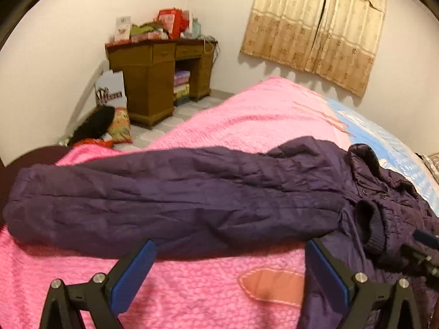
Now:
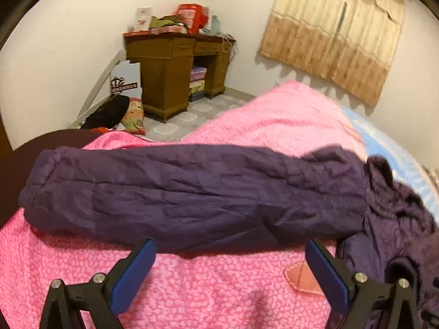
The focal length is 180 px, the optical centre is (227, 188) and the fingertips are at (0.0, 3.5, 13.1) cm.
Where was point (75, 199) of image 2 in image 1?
[41, 212]
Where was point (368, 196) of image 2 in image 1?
[348, 189]
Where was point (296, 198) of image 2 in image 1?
[249, 198]
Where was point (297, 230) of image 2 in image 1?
[248, 234]
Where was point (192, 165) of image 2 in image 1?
[141, 172]
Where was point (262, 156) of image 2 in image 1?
[213, 156]
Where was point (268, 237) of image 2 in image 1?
[215, 242]
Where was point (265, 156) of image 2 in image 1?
[216, 156]
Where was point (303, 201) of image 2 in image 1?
[258, 202]
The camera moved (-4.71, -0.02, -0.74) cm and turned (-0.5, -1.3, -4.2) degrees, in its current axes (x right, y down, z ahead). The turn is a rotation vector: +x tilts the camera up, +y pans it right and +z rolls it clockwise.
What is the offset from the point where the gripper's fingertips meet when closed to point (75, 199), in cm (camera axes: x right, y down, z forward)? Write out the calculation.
In image 1: (41, 212)
Lens distortion: too large to triangulate
Depth by eye ≈ 11.0 cm
Right of the camera ≈ -12.7 cm
Down from the camera ≈ 0.9 cm
Offset = (right, down, depth) - fingertips = (-12.7, 0.9, 11.0) - (0.0, 3.5, 13.1) = (-12.7, -2.6, -2.1) cm
Is that point where the fingertips would close? no
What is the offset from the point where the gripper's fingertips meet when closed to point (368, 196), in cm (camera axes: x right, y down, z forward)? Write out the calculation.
In image 1: (348, 189)
Lens distortion: too large to triangulate
Depth by eye ≈ 23.3 cm
Right of the camera ≈ 23.7 cm
Down from the camera ≈ 1.2 cm
Offset = (right, down, depth) - fingertips = (23.7, 1.2, 23.3) - (0.0, 3.5, 13.1) = (23.7, -2.3, 10.2) cm
Is that point where the fingertips would close? no
